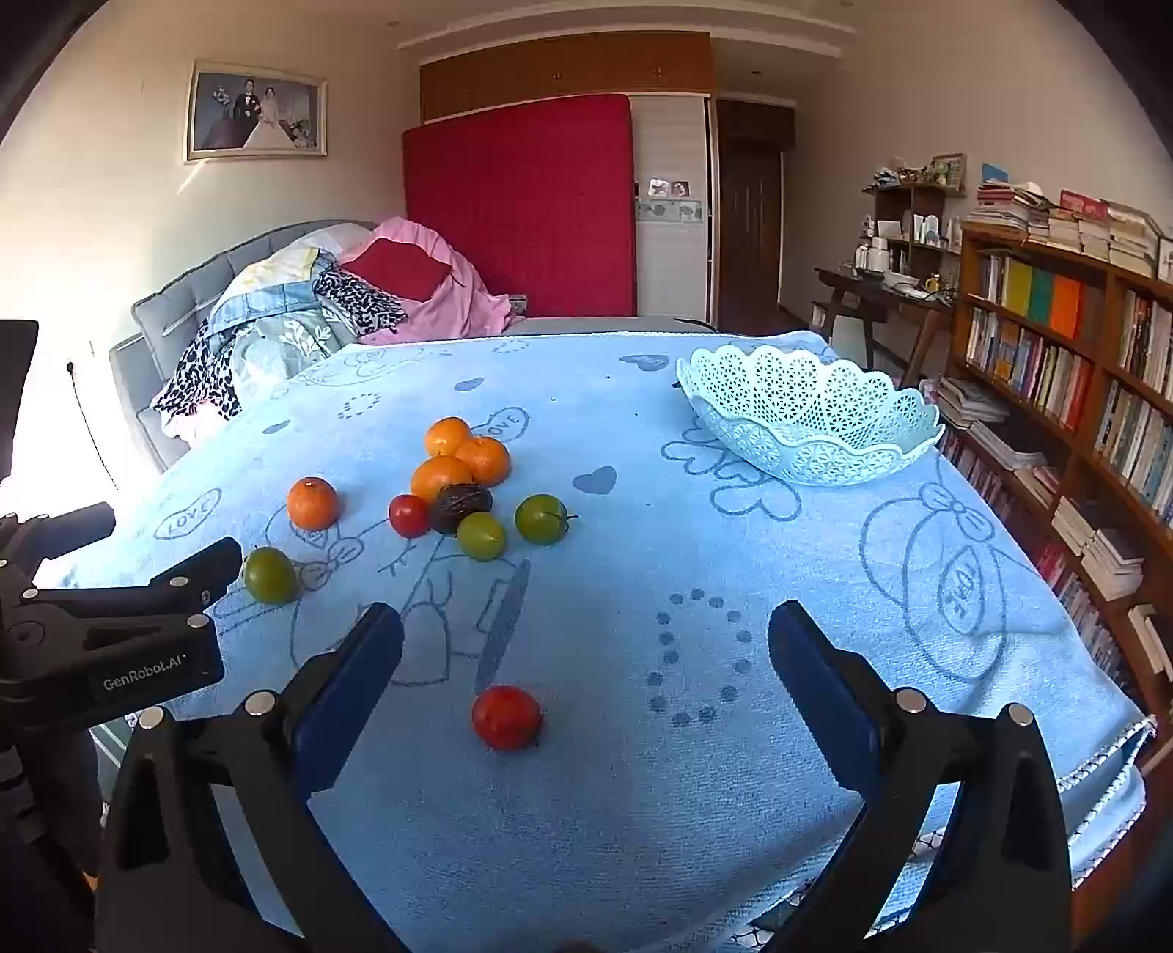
> Tapping the pale mint lattice basket located at (x=808, y=421) on its left edge sends it which way, toward the centre or away from the centre of the image?
Away from the centre
> Scanning the photo from top to bottom, do you reach the red tomato located at (x=506, y=716) before the green tomato located at (x=478, y=534)?
No
